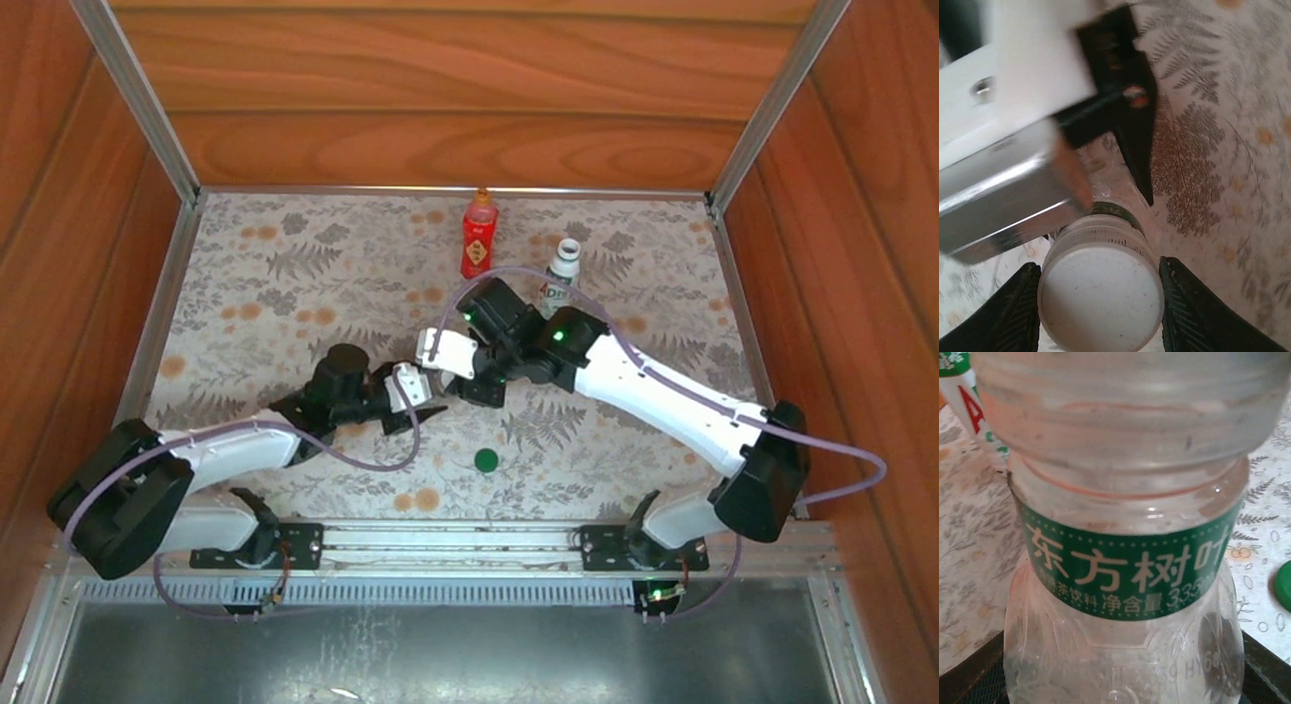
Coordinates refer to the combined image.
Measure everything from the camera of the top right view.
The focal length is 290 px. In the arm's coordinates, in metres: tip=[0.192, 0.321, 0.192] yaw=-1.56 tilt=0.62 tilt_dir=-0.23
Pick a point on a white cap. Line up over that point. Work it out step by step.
White cap: pixel (1100, 301)
Where the gripper would land: (1099, 274)
Offset right in the image ≈ -0.003 m
Offset up in the image ≈ -0.005 m
Image right, in the arm's axes = (cos(yaw), sin(yaw)) = (cos(-1.56), sin(-1.56)) = (0.011, -1.000)
Image up, in the arm's axes = (-sin(yaw), cos(yaw)) = (1.000, 0.011)
Move = offset right × image right + offset up × image up = -0.003 × (0.011, -1.000) + (-0.005) × (1.000, 0.011) = (-0.005, 0.003) m
New position = tip + move = (0.192, 0.321) + (-0.005, 0.003) = (0.187, 0.324) m
Length of the move = √((-0.005)² + 0.003²) = 0.006 m
Already lined up (within 0.02 m)? 0.006 < 0.02, so yes
